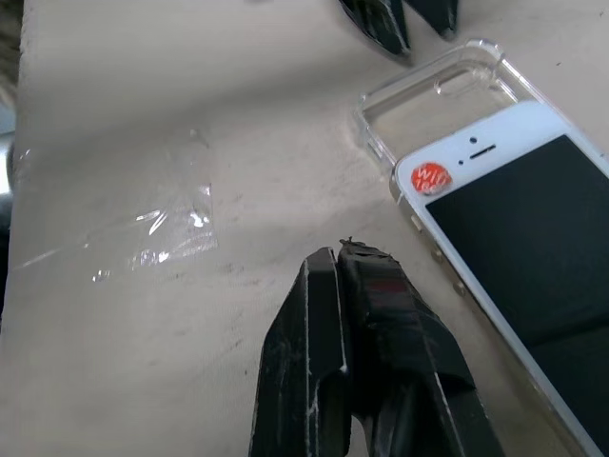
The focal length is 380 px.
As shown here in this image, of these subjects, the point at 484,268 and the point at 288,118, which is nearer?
the point at 484,268

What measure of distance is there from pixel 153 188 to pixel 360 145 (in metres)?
0.072

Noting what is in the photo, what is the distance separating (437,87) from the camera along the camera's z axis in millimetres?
136

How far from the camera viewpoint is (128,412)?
0.101 m

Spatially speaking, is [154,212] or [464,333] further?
[154,212]

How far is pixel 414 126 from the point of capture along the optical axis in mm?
131

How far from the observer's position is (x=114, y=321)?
0.366ft

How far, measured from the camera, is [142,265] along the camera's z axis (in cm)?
11.8

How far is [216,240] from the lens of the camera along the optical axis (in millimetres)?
121

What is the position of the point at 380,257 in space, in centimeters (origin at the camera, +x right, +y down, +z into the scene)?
(1.9, 0.7, 8.7)

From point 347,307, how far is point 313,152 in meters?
0.072

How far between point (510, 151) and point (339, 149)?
0.055 m

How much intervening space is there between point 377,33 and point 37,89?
13.6 centimetres

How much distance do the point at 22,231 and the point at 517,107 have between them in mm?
172

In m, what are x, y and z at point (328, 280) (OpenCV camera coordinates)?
(0.006, 0.011, 0.076)

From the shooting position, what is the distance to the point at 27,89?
147 millimetres

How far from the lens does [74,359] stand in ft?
0.353

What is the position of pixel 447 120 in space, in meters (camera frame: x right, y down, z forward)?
(0.052, -0.037, 0.130)

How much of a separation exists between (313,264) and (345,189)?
1.88 inches

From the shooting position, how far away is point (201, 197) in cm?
12.6
